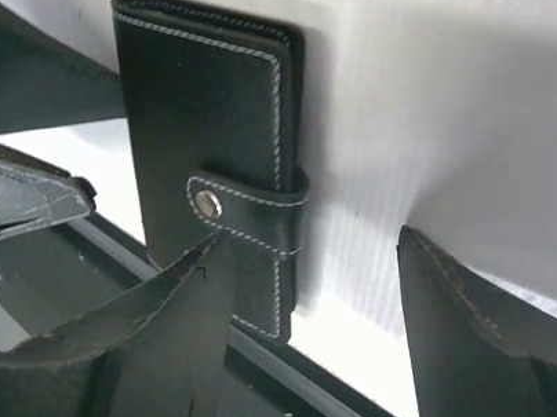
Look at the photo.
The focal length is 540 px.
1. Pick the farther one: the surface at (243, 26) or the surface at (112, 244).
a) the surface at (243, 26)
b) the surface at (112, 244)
b
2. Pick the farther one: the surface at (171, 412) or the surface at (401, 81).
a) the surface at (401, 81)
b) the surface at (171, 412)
a
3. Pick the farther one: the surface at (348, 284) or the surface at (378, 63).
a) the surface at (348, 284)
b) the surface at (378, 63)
a
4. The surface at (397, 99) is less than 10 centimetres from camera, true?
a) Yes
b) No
b
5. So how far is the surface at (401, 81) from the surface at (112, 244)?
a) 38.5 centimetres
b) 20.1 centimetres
b
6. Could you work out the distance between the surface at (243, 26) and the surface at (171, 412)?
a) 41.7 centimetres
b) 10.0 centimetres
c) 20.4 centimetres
b
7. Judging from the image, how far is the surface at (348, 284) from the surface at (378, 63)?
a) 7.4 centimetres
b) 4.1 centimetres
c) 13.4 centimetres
a
